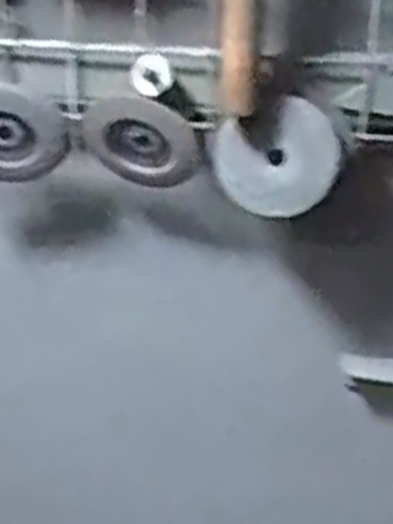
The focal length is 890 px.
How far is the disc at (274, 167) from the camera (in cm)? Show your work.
Edges: (219, 185), (340, 140)
Actual size ≈ 9.8 cm
Apparent size = √((340 - 219)² + (185 - 140)²) = 129 px
Depth = focal length × actual size / apparent size = 890 × 9.8 / 129 = 67.6 cm
